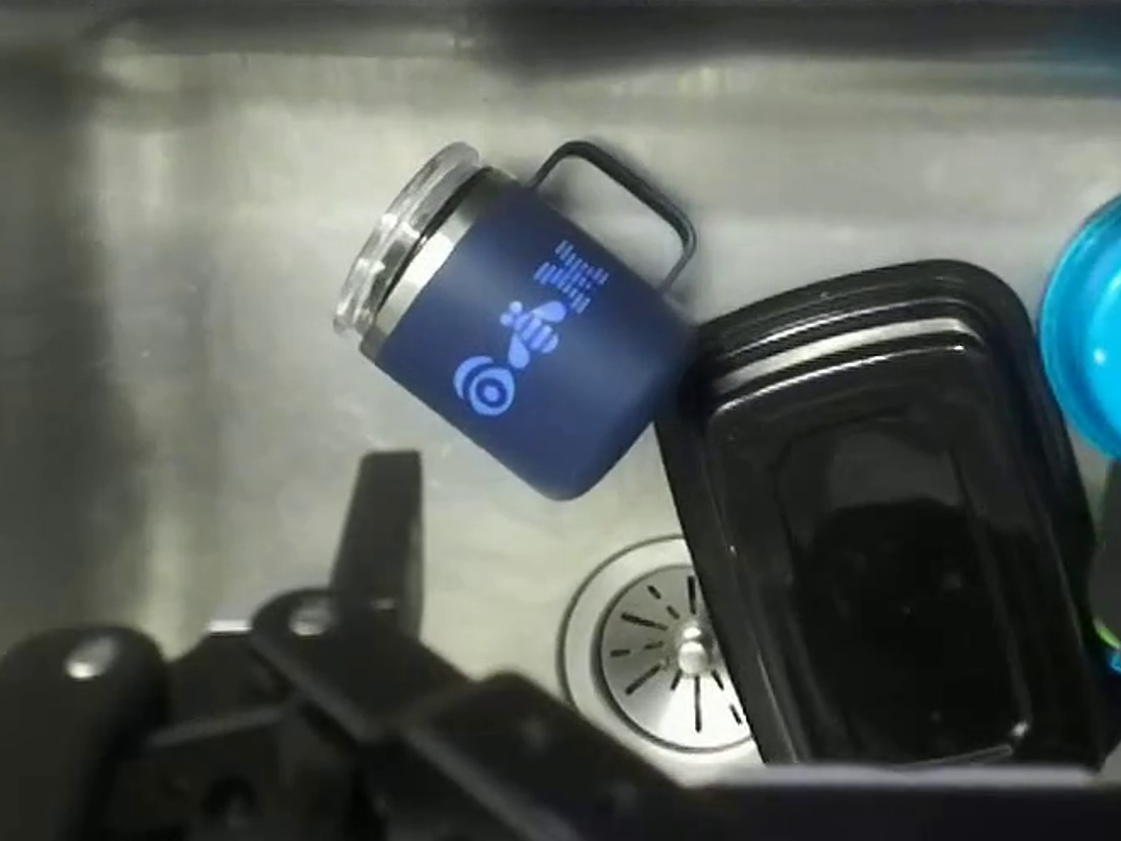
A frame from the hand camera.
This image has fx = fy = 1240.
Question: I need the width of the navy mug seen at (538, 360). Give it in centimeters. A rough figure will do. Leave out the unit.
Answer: 12

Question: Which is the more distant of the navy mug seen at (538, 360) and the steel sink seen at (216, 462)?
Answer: steel sink

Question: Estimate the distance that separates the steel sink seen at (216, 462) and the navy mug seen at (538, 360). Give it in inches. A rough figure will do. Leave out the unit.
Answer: 8

